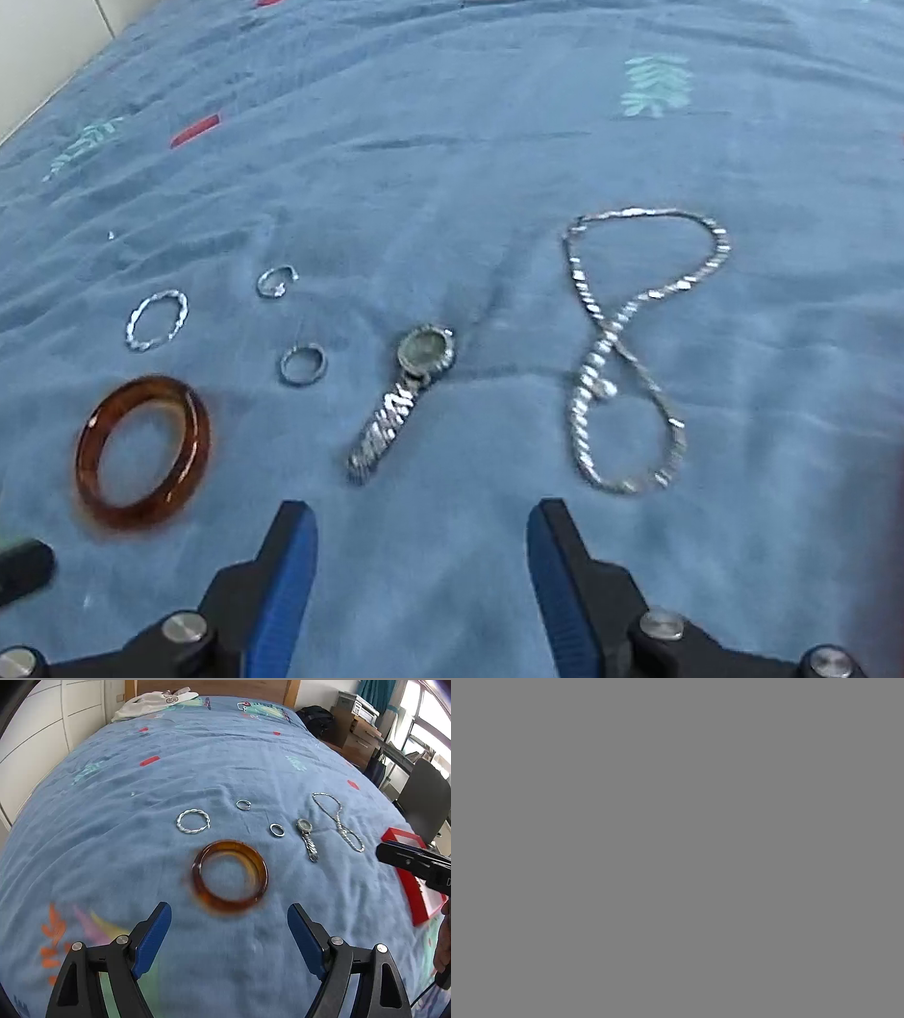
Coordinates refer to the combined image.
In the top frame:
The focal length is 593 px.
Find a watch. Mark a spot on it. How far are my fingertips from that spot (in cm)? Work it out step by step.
Where the fingertips would meet: pixel (425, 522), depth: about 12.9 cm
Watch: pixel (404, 400), depth: about 23.4 cm
Ahead = object depth - fingertip depth = 23.4 - 12.9 = 10.5 cm
Right of the fingertips: about -0.8 cm
Down from the fingertips: about -2.0 cm
Straight-line distance = sqrt(ahead^2 + right^2 + down^2) = sqrt(10.5^2 + (-0.8)^2 + (-2.0)^2) = 10.7 cm
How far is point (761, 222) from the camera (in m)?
0.25
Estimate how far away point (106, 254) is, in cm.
35.4
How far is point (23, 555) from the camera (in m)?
0.16
